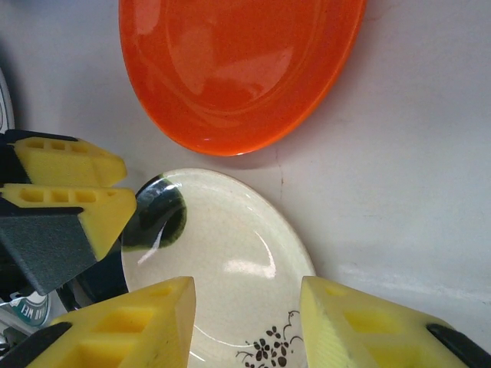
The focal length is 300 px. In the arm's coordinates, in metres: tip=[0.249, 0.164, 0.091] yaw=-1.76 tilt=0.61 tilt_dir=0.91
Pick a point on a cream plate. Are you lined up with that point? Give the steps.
Cream plate: pixel (200, 225)
Spot straight below the gripper: (325, 223)
Offset right in the image ≈ -0.085 m
Offset up in the image ≈ -0.017 m
Image right, in the arm's axes = (cos(yaw), sin(yaw)) = (cos(-1.76), sin(-1.76)) = (-0.188, -0.982)
Image up, in the arm's axes = (-sin(yaw), cos(yaw)) = (0.982, -0.188)
Move = offset right × image right + offset up × image up = -0.085 × (-0.188, -0.982) + (-0.017) × (0.982, -0.188) = (-0.001, 0.087) m
Target = tip + move = (0.249, 0.164) + (-0.001, 0.087) = (0.248, 0.251) m
Length of the move = √((-0.001)² + 0.087²) = 0.087 m
Lined up (within 0.02 m)? 0.087 ≥ 0.02, so no
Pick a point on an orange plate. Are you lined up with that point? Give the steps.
Orange plate: pixel (227, 73)
Spot straight below the gripper: (325, 223)
Offset right in the image ≈ -0.058 m
Offset up in the image ≈ 0.079 m
Image right, in the arm's axes = (cos(yaw), sin(yaw)) = (cos(-1.76), sin(-1.76)) = (-0.188, -0.982)
Image up, in the arm's axes = (-sin(yaw), cos(yaw)) = (0.982, -0.188)
Move = offset right × image right + offset up × image up = -0.058 × (-0.188, -0.982) + 0.079 × (0.982, -0.188) = (0.088, 0.042) m
Target = tip + move = (0.249, 0.164) + (0.088, 0.042) = (0.337, 0.206) m
Length of the move = √(0.088² + 0.042²) = 0.098 m
Lined up (within 0.02 m)? 0.098 ≥ 0.02, so no
